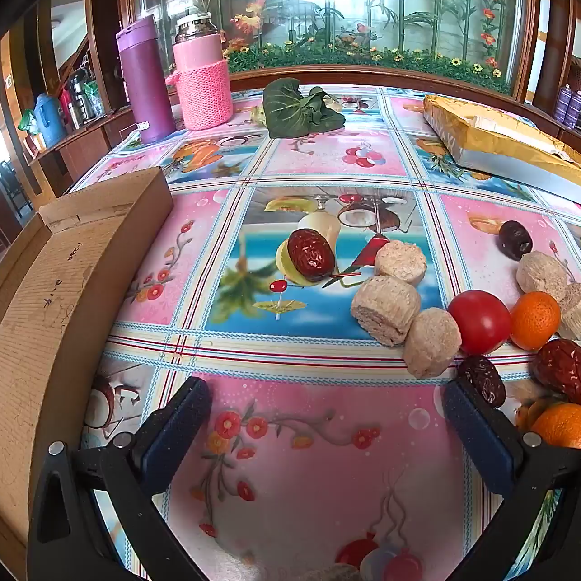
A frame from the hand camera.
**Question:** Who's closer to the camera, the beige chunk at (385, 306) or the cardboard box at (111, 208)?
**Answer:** The closer one is the beige chunk.

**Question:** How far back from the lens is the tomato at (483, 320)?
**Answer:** It's 10.6 centimetres away.

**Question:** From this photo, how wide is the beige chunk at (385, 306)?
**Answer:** My estimate is 2.6 centimetres.

